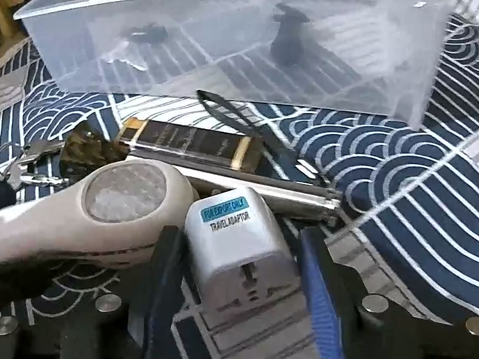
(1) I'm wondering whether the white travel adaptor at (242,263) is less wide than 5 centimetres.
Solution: yes
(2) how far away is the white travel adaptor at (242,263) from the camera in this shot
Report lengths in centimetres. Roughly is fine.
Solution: 11 centimetres.
